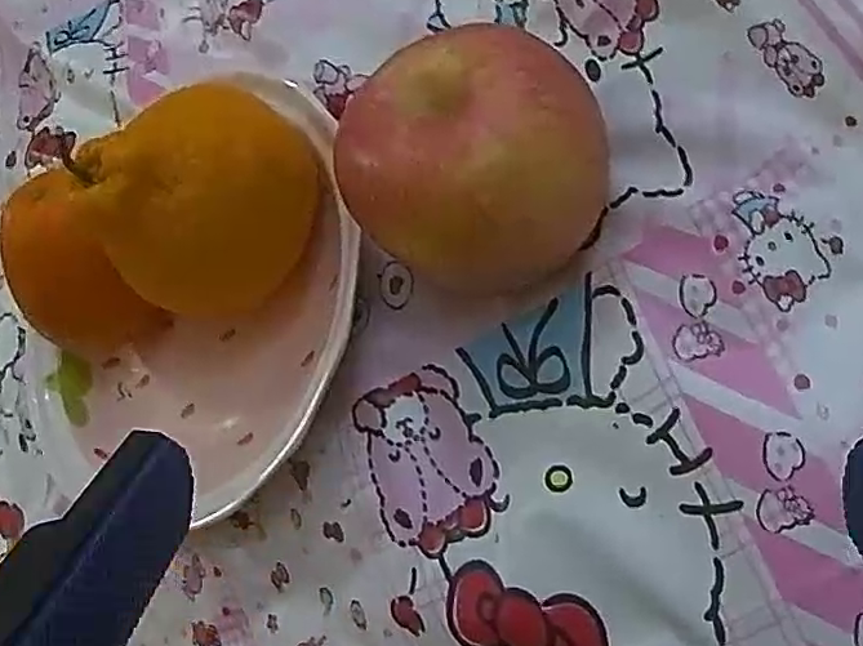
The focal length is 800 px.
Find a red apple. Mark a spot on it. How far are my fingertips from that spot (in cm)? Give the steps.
Where the fingertips would meet: at (522, 430), depth ≈ 12.9 cm
Red apple: at (472, 148), depth ≈ 21.4 cm
Ahead = object depth - fingertip depth = 21.4 - 12.9 = 8.5 cm
Right of the fingertips ≈ -1.3 cm
Down from the fingertips ≈ -5.3 cm
Distance = sqrt(ahead^2 + right^2 + down^2) = sqrt(8.5^2 + (-1.3)^2 + (-5.3)^2) = 10.1 cm
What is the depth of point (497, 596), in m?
0.223
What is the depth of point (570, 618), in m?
0.211
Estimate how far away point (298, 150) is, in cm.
28.3
